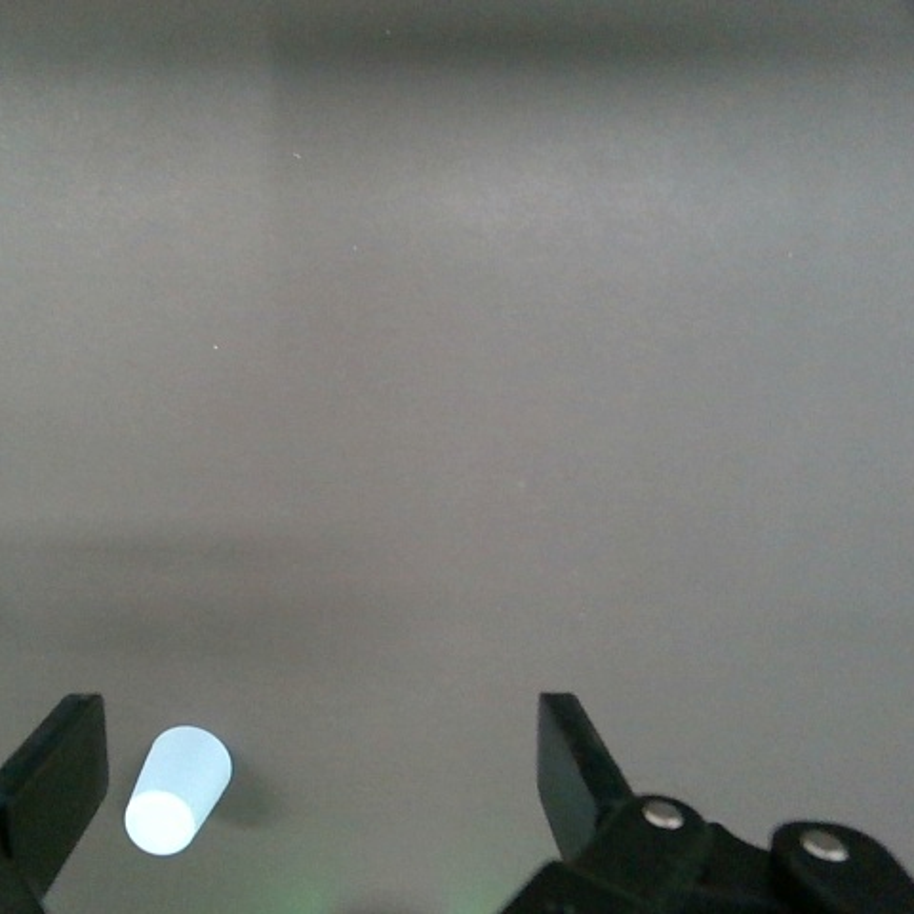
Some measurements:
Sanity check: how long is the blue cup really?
Roughly 10.5 cm at its longest.

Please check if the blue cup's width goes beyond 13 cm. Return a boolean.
false

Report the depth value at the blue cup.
Approximately 57.8 cm.

